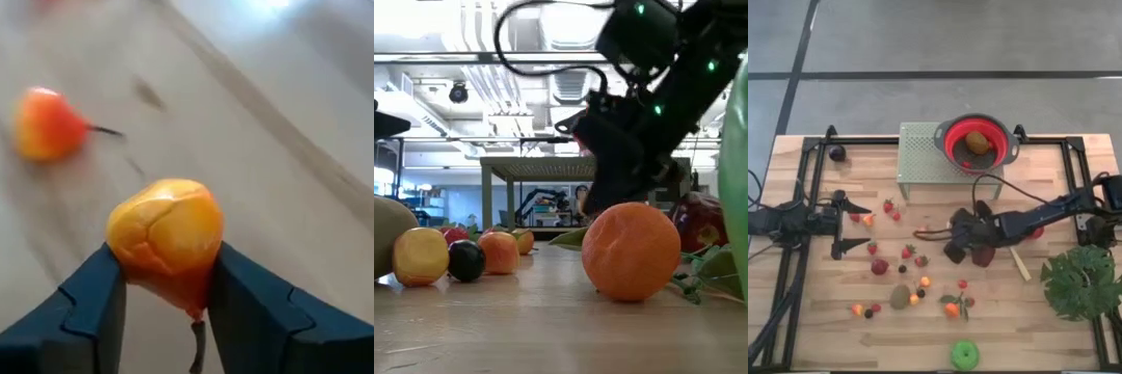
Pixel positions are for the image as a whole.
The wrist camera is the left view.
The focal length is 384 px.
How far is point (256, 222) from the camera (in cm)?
16.5
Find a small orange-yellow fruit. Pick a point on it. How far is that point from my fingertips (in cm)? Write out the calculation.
Where the fingertips would meet: pixel (173, 262), depth ~ 10.9 cm
Small orange-yellow fruit: pixel (165, 240), depth ~ 8.8 cm
Ahead = object depth - fingertip depth = 8.8 - 10.9 = -2.1 cm
Right of the fingertips ~ -0.4 cm
Down from the fingertips ~ -0.9 cm
Distance = sqrt(ahead**2 + right**2 + down**2) = sqrt((-2.1)**2 + (-0.4)**2 + (-0.9)**2) = 2.3 cm
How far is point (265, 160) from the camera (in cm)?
17.6
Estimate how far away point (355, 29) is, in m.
0.208
